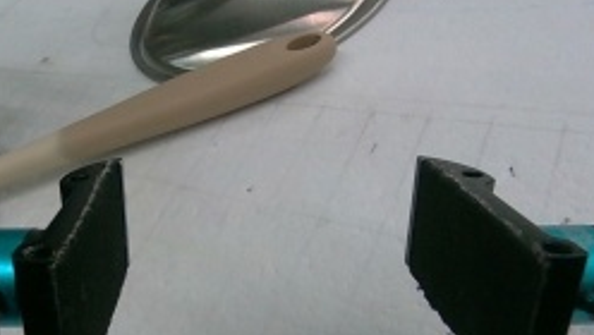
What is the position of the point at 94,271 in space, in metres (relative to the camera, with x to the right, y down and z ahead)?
(-0.033, 0.017, 0.081)

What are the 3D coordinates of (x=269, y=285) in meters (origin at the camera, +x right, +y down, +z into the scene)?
(-0.009, 0.036, 0.158)

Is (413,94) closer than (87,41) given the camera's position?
Yes

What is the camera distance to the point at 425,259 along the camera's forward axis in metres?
0.10

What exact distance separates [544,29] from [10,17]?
351 mm

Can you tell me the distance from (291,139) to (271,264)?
2.08 inches

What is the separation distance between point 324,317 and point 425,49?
0.375 ft

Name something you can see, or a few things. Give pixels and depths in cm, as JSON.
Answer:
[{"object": "handle", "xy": [188, 111], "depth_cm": 20.6}]

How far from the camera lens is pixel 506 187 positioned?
16.0 cm

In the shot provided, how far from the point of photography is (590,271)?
76mm

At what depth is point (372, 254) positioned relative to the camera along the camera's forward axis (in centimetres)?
15.6

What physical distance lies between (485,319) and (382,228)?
0.08 metres

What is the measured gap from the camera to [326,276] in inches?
6.10

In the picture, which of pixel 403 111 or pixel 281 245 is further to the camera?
pixel 403 111

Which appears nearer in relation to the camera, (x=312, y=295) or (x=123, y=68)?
(x=312, y=295)

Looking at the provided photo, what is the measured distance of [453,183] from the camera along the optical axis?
0.09m

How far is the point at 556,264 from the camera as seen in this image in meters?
0.07

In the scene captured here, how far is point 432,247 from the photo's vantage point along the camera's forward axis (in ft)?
0.32
